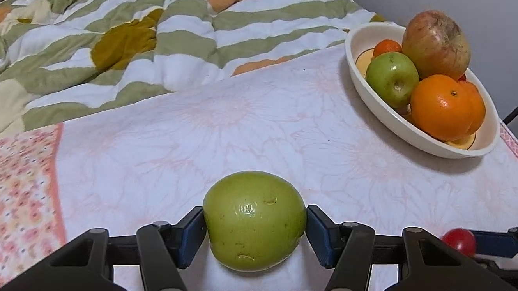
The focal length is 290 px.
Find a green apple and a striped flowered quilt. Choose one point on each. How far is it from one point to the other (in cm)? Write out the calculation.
Green apple: at (255, 215), depth ~ 12.6 cm
Striped flowered quilt: at (84, 43), depth ~ 53.0 cm
Difference across the image ~ 45.8 cm
Depth difference = 53.0 - 12.6 = 40.4 cm
Straight-line distance = sqrt(difference across the image**2 + depth difference**2) = sqrt(45.8**2 + 40.4**2) = 61.1 cm
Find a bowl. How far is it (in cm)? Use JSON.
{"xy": [361, 39], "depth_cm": 29.3}
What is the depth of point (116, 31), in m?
0.554
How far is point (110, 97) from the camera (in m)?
0.473
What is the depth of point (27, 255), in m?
0.143
